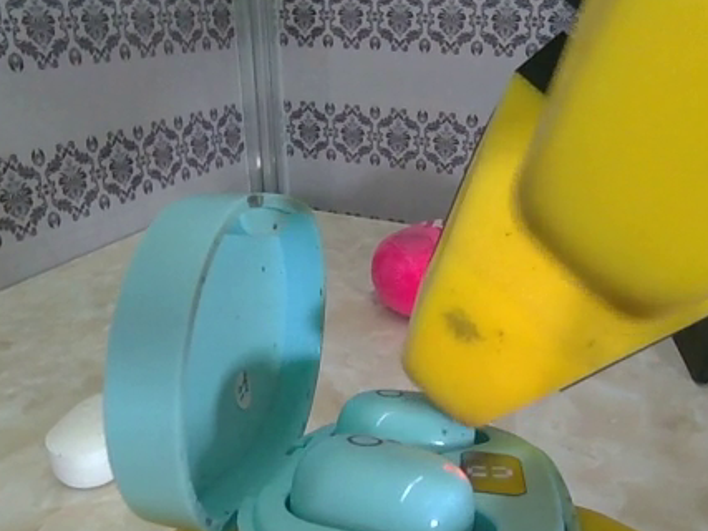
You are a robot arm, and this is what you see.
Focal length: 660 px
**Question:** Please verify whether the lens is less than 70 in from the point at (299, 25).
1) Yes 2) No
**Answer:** 1

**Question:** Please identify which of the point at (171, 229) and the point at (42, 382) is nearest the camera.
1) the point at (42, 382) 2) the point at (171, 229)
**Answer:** 2

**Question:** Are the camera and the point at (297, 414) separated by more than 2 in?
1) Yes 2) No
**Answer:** 1

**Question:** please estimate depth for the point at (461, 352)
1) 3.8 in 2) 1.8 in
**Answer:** 1

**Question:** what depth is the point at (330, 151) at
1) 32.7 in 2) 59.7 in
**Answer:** 1

